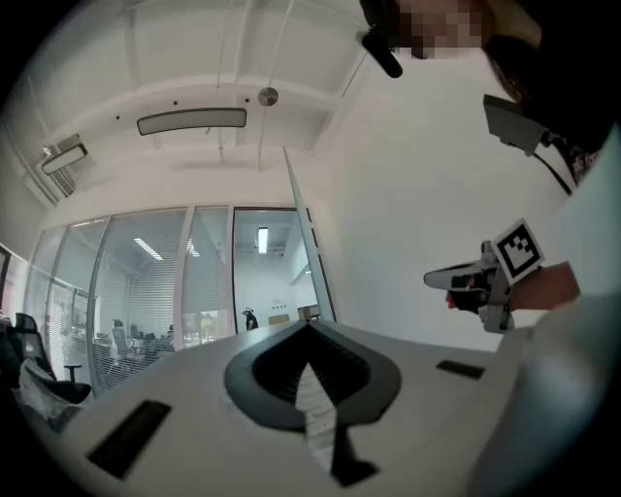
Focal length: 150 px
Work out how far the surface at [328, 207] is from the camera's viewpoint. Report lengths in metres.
1.942m
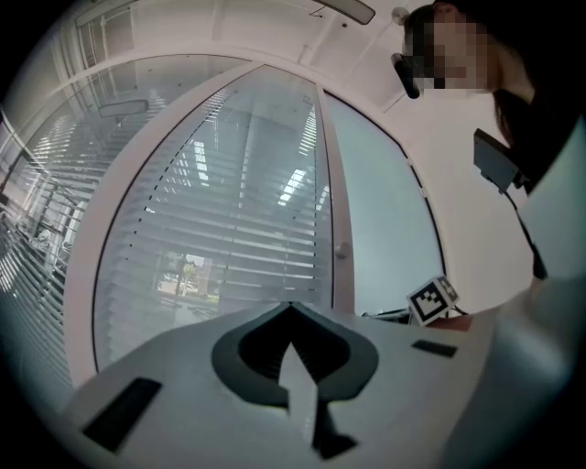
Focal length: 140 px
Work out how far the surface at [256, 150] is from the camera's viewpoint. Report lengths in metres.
0.278m
